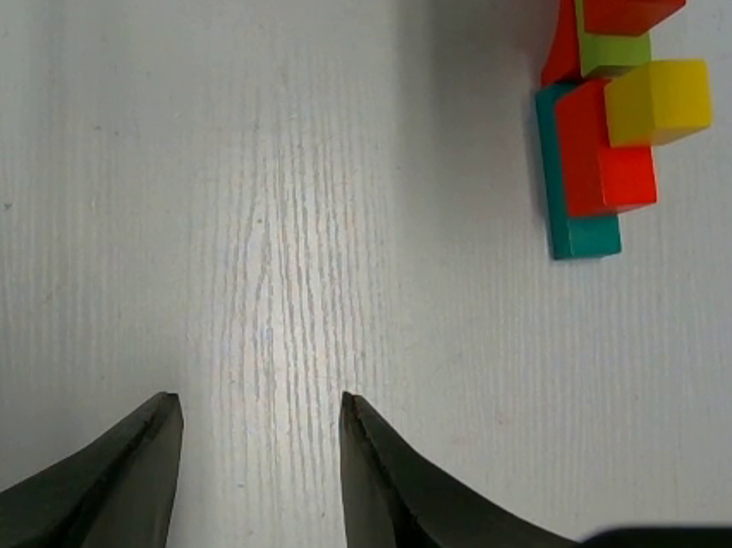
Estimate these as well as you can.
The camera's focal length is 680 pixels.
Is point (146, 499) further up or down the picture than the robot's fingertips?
down

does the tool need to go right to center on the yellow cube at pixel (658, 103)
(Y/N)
Y

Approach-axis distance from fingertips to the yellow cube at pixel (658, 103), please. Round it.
around 13 centimeters

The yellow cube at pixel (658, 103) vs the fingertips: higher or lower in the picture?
higher

